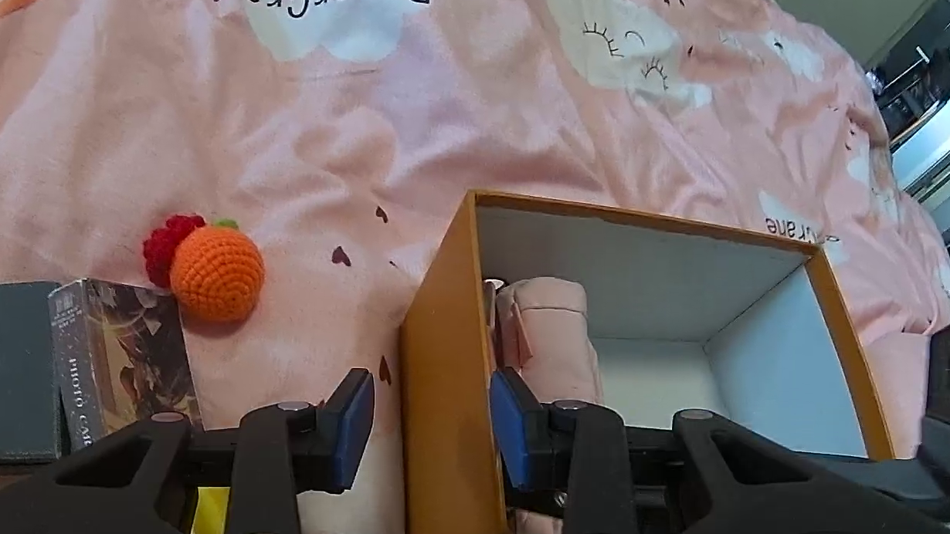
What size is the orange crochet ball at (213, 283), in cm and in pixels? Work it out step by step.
Actual span ≈ 4.0 cm
Opposite edges: (202, 317), (233, 225)
Span in pixels = sqrt((233 - 202)^2 + (317 - 225)^2) = 97 px
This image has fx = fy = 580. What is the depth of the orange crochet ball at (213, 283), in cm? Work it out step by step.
Depth = focal length * actual span / span in pixels = 580 * 4.0 / 97 = 23.9 cm
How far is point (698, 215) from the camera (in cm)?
41.7
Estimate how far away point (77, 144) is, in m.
0.236
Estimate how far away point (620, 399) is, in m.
0.301
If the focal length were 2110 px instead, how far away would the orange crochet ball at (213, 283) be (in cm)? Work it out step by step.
Depth = focal length * actual span / span in pixels = 2110 * 4.0 / 97 = 87.0 cm
